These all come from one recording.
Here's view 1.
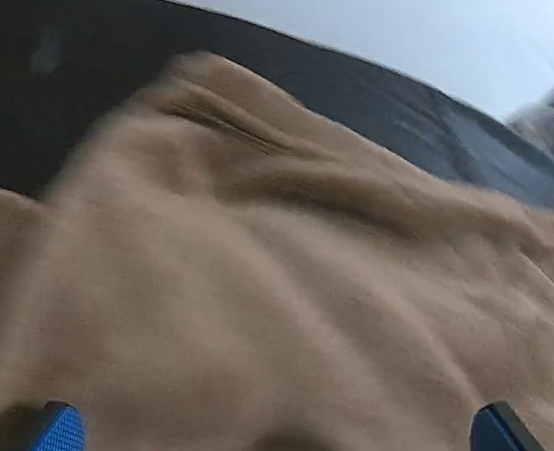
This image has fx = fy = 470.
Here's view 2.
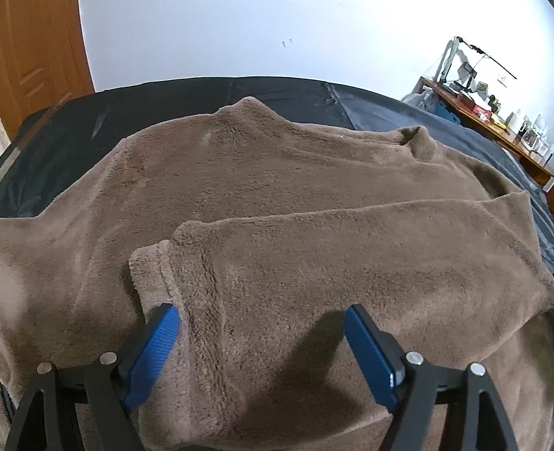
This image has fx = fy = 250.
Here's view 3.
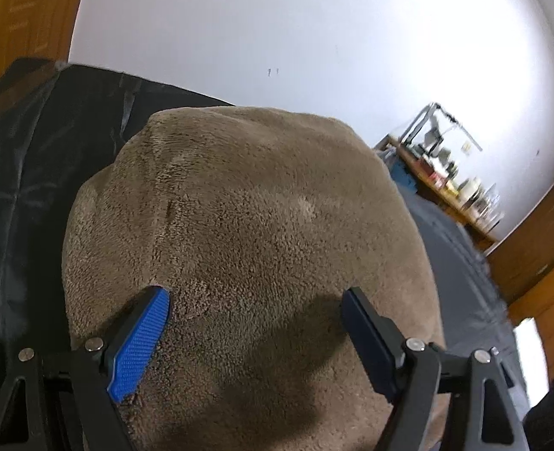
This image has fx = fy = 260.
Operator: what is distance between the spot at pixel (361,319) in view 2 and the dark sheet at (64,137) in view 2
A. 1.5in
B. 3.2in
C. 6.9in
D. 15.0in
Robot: D. 15.0in
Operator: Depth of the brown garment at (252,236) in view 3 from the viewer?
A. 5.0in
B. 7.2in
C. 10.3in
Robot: A. 5.0in
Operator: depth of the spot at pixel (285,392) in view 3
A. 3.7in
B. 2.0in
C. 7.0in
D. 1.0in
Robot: A. 3.7in
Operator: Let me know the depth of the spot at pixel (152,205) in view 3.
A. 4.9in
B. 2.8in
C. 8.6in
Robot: A. 4.9in
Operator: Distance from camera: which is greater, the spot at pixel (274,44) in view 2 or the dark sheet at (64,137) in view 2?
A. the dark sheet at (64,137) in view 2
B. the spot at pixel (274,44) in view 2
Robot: B. the spot at pixel (274,44) in view 2
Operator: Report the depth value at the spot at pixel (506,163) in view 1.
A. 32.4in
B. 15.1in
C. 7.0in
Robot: B. 15.1in
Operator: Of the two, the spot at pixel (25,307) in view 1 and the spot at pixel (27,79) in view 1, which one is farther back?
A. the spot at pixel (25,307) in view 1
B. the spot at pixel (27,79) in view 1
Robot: B. the spot at pixel (27,79) in view 1
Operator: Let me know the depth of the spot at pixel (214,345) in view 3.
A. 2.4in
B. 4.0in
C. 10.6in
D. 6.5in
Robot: B. 4.0in
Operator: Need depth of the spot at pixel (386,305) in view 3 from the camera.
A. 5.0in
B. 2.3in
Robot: A. 5.0in
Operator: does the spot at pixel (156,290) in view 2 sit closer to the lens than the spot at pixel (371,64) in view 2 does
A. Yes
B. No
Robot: A. Yes
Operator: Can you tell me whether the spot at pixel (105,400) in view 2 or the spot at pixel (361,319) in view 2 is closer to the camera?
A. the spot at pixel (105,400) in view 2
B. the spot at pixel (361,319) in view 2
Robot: A. the spot at pixel (105,400) in view 2
